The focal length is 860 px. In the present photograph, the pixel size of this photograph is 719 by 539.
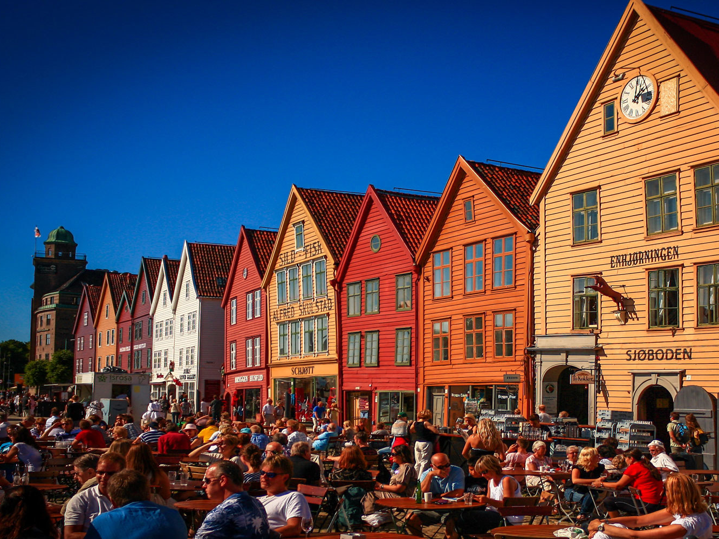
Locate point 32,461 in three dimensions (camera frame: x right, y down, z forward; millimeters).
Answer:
(-5315, 3122, 13861)

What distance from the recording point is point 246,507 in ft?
21.9

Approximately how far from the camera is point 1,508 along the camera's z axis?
5948mm

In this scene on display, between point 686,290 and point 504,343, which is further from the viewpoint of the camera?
point 504,343

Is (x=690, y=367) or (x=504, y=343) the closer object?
(x=690, y=367)

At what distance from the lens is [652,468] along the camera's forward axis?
11868 millimetres

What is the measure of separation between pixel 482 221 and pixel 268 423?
550 inches

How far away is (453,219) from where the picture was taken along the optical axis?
32919 millimetres

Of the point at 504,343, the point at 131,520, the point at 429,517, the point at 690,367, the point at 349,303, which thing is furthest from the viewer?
the point at 349,303

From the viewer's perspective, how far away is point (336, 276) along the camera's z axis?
132 feet

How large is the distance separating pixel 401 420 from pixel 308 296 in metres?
22.4

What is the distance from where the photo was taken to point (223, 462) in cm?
730

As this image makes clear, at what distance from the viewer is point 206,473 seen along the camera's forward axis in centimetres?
736

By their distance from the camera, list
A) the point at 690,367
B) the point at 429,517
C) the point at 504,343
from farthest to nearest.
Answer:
the point at 504,343 → the point at 690,367 → the point at 429,517

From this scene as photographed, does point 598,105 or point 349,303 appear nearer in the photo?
point 598,105

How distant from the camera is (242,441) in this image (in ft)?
48.5

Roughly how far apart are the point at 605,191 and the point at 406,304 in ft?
37.9

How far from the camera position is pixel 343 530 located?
10850mm

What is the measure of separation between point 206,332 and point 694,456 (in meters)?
40.0

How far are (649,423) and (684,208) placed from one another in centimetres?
639

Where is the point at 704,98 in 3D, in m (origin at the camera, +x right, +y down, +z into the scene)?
(9.34, -4.63, 23.31)

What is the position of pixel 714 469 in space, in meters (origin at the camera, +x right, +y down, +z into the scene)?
(9.02, 5.07, 21.87)

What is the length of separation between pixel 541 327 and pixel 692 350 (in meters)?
5.71
